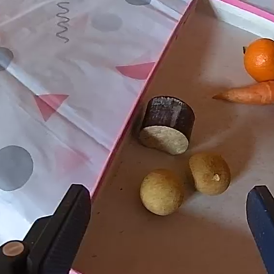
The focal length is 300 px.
1. Please compute the straight-line distance between the carrot at x=250, y=93 and the dark cut cylinder at x=168, y=125. (Unit: millimetres) Roughly is fine.
93
2. For the dark cut cylinder at x=168, y=125 and the carrot at x=250, y=93, whose distance to the camera is larger?
carrot
3. Now find how far the point at x=116, y=272 is from the point at x=35, y=114. (Unit: millimetres) Roughly is fine.
119
4. What's the distance to the point at x=175, y=84 from the camera position? (Unit: millimetres) Roughly is fine.
234
5. So is the point at x=126, y=262 further from the camera than 100 millimeters, would you say? Reply YES or NO.
YES
6. Could you estimate how far the point at x=3, y=259 is from the camera? (Unit: millimetres) Roughly is fine.
73
7. The point at x=35, y=114 and the point at x=116, y=272: which one is nearer to the camera?
point at x=116, y=272
